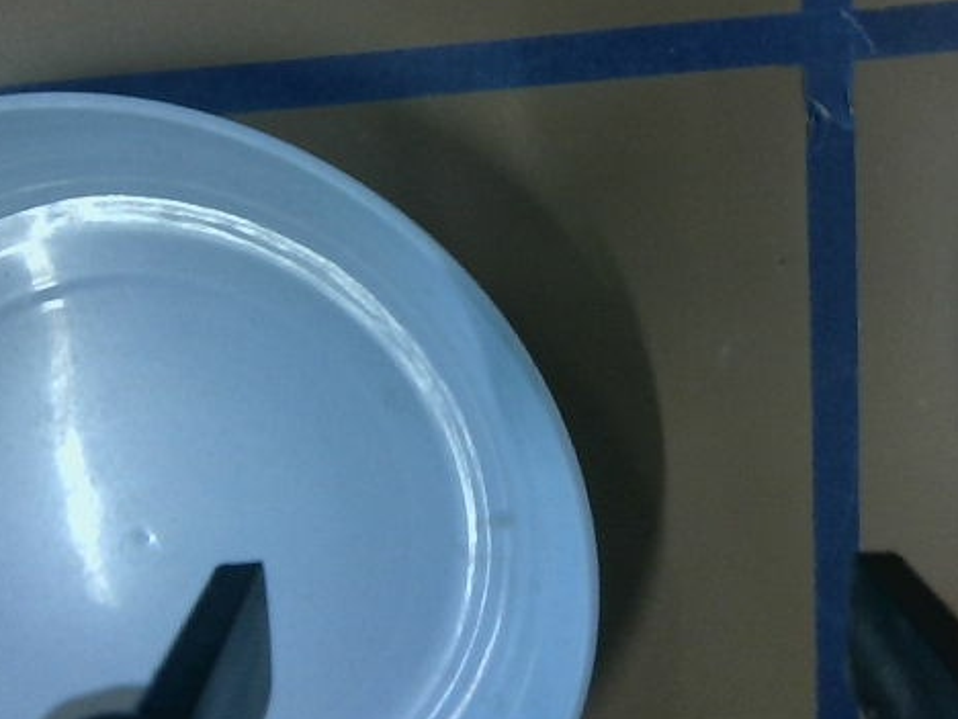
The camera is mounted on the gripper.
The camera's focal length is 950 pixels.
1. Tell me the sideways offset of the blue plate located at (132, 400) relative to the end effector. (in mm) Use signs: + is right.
-89
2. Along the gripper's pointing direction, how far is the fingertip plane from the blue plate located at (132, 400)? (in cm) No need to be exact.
5
